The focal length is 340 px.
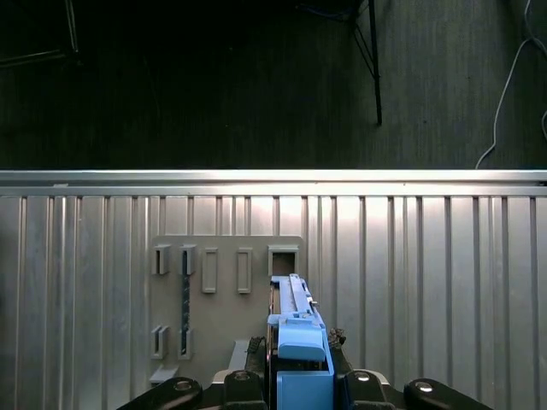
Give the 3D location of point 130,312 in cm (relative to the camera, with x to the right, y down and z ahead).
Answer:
(-19.9, 14.4, 46.7)

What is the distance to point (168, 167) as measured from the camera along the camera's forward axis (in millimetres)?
1285

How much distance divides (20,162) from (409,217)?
1443 mm

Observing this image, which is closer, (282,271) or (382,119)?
(282,271)

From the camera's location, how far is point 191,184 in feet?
1.559

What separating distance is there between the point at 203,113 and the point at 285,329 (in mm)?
1263

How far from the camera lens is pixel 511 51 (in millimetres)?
1288

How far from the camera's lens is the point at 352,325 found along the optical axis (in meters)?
0.464

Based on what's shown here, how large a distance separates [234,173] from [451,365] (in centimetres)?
39.9

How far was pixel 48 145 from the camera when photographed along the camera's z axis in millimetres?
1296

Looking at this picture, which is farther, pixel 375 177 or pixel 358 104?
pixel 358 104

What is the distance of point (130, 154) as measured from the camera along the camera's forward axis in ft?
4.232

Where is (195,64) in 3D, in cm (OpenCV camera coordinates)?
(-30.2, -55.8, 129.9)

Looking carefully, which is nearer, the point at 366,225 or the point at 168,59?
the point at 366,225

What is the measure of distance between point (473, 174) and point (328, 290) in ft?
0.848

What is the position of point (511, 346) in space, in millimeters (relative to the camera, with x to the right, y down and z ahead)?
(328, 190, 461)

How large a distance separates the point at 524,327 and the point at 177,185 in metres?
0.520

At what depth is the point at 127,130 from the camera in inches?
50.97

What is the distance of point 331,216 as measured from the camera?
471mm

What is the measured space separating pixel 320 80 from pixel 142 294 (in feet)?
3.548

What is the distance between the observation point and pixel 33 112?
1.303 meters
